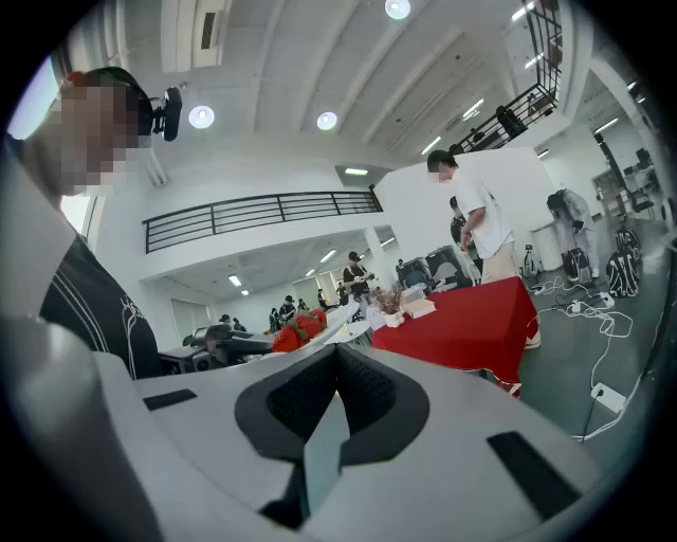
Which is closer to where the photo was taken from, pixel (269, 211) or pixel (443, 329)?
Pixel (443, 329), by the look of it.
Are the camera and the red-clothed square table at pixel (477, 319) less than 30 centimeters apart? Yes or no?
no
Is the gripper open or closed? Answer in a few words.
It looks closed.
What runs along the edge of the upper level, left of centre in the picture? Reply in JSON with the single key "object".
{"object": "black railing"}
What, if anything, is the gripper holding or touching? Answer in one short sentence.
The gripper doesn't appear to be holding anything.
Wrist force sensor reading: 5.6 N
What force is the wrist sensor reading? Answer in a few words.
5.6 N
